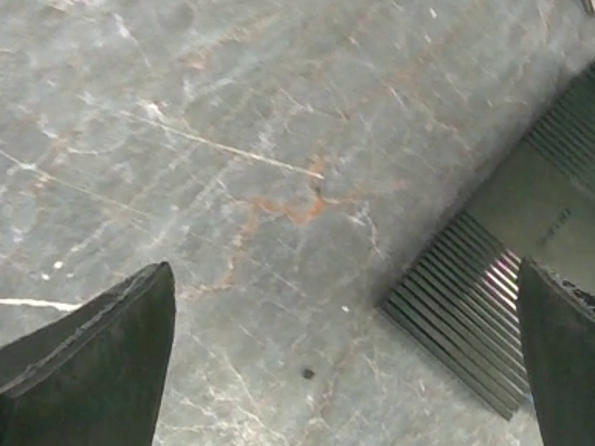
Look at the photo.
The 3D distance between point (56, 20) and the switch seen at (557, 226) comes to 0.233 m.
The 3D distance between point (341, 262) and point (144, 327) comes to 0.163 m.
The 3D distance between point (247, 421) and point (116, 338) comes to 0.175 m.
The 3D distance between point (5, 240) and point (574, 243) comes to 0.234 m.
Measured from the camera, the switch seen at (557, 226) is 0.257 m away.
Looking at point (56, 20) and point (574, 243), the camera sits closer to point (574, 243).
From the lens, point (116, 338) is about 0.117 m away.
